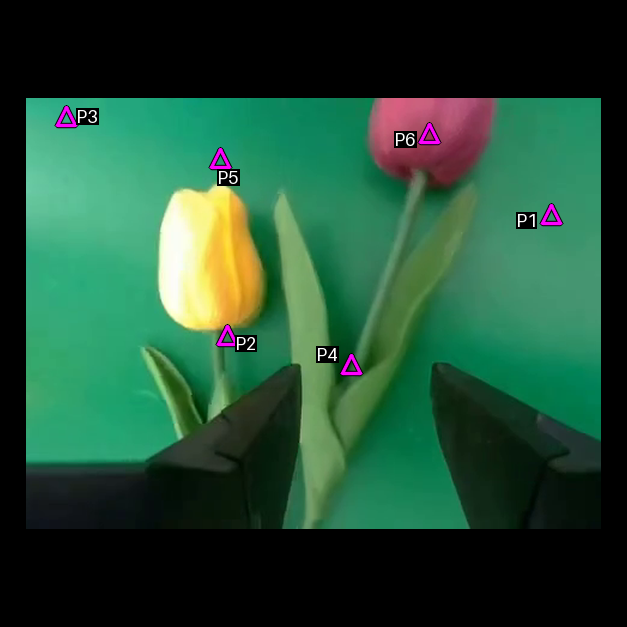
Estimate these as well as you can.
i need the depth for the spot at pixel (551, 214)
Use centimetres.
12.4
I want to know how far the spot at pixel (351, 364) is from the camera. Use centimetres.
13.9
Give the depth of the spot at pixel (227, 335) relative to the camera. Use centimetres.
15.7
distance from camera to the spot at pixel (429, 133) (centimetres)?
10.8
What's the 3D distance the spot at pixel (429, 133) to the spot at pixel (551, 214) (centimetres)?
5.3
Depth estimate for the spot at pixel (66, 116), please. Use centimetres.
18.3
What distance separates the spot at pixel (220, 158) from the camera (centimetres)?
16.0
